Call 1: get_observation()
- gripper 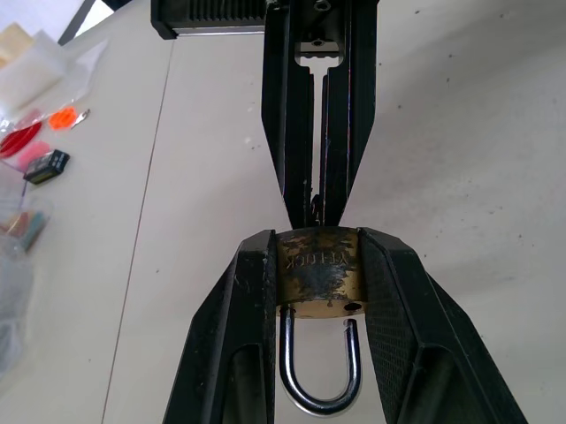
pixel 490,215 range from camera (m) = 0.149
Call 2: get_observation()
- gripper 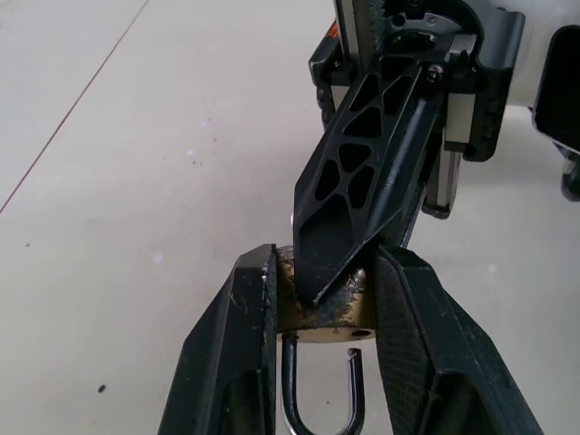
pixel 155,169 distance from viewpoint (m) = 0.241
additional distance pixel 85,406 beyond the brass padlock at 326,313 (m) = 0.063
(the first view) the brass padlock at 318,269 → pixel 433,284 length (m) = 0.027
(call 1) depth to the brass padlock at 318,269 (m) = 0.088
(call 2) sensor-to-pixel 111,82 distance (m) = 0.294
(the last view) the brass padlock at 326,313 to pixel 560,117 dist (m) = 0.093
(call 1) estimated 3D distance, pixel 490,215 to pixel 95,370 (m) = 0.228
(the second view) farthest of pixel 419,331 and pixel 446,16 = pixel 446,16
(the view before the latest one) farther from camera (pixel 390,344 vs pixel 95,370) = pixel 95,370
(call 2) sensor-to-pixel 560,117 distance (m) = 0.115
